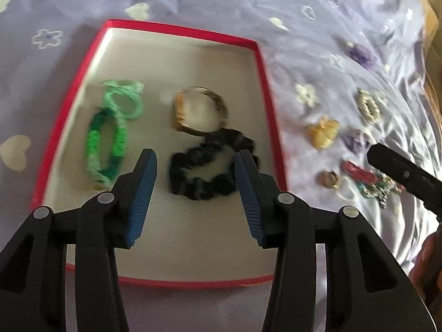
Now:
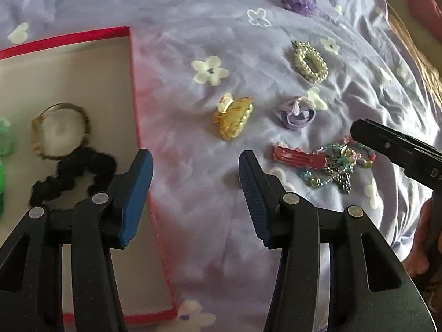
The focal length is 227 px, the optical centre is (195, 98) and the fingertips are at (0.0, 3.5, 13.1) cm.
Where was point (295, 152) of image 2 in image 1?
[358, 168]
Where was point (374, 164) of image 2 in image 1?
[402, 193]
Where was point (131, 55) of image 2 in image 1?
[263, 67]
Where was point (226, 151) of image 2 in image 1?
[317, 156]
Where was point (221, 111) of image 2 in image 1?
[320, 126]
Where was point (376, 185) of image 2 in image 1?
[402, 208]
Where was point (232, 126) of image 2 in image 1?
[325, 138]
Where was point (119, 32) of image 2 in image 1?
[248, 44]
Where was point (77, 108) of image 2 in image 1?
[214, 95]
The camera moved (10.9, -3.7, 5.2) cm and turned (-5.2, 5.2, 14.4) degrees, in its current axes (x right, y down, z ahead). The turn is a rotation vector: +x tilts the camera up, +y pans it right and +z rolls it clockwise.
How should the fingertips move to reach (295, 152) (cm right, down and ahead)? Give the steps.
In image 1: (358, 168)
Lens distortion: too large to triangulate
Depth ~ 21.0 cm
Right of the camera ~ 10.2 cm
Down from the camera ~ 5.4 cm
From the fingertips = (right, down, depth) - fingertips = (10.2, 5.4, 21.0) - (0.0, 3.5, 13.1) = (10.2, 1.9, 7.9) cm
Between the fingers? no
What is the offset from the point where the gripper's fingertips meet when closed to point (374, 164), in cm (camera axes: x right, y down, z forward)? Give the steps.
In image 1: (402, 193)
Lens distortion: significant, but it mostly cancels in the depth
Without the rotation = (402, 193) rotated by (5.2, -5.2, -14.4) degrees = (376, 118)
Parallax in y = 118 - 164 = -46 px
Pixels from centre = 118 - 98 = 20 px
Depth = (focal length * move down - pixels from centre * move ahead) / parallax = (227 * (-3.7) - 20 * 5.2) / (-46) = (-839.9 - 104) / (-46) = -943.9 / (-46) = 20.5 cm
Right of the camera ~ 21.9 cm
Down from the camera ~ 8.1 cm
From the fingertips = (right, down, depth) - fingertips = (21.9, 8.1, 20.5) - (0.0, 3.5, 13.1) = (21.9, 4.6, 7.4) cm
Between the fingers? no
